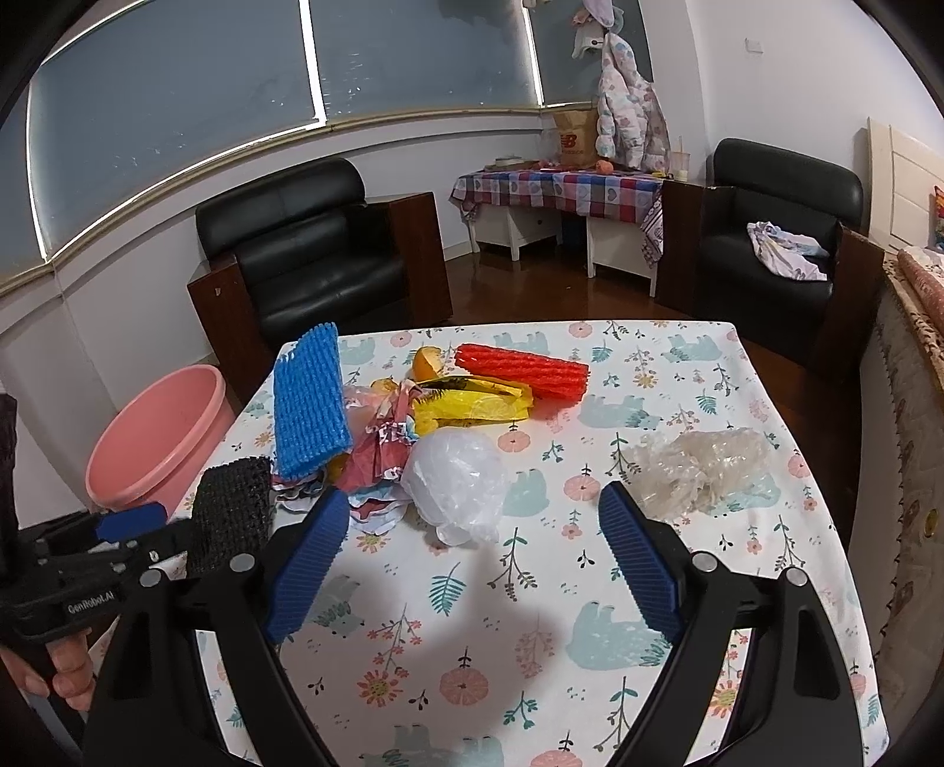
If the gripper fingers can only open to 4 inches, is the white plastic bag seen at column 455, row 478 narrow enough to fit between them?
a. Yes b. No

a

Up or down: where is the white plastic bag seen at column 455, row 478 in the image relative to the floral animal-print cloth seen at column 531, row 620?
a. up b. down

a

